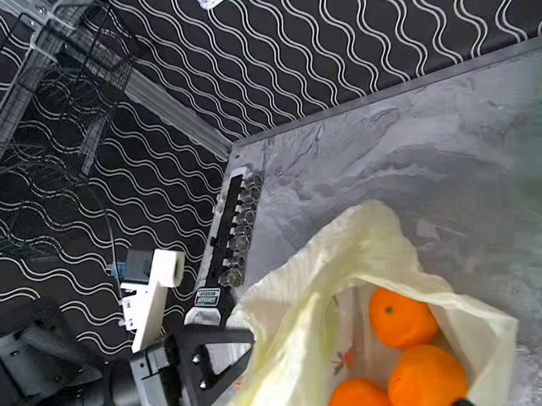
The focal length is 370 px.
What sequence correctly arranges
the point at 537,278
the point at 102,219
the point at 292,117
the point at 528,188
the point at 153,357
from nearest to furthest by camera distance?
the point at 153,357 → the point at 537,278 → the point at 528,188 → the point at 102,219 → the point at 292,117

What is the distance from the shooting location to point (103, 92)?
73.0cm

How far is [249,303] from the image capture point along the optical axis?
1.127 ft

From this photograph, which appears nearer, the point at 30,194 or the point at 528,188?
the point at 528,188

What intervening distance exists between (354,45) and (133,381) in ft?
1.723

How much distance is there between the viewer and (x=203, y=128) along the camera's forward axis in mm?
877

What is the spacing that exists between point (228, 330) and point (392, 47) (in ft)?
1.538

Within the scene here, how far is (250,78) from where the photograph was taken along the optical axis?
71.0cm

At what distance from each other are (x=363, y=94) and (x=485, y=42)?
8.12 inches

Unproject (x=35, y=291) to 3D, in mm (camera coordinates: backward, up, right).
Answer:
(-612, -135, -380)

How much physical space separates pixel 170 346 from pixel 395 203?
13.73 inches

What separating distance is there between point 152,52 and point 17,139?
0.269m

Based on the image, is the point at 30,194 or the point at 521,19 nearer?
the point at 521,19

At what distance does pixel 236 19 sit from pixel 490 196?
0.450 metres

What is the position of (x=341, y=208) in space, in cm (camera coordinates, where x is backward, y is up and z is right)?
(-57.2, -0.8, 11.1)

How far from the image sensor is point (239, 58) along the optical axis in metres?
0.671

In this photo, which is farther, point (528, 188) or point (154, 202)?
point (154, 202)

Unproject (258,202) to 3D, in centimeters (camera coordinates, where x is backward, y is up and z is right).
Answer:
(-72.4, 0.0, -2.4)

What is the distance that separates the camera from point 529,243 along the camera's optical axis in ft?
1.243

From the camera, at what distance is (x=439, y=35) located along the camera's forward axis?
53.2 cm

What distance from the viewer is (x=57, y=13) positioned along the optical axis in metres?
0.625

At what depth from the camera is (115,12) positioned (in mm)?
649

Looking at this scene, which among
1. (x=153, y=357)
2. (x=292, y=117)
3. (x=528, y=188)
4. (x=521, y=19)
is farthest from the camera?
(x=292, y=117)
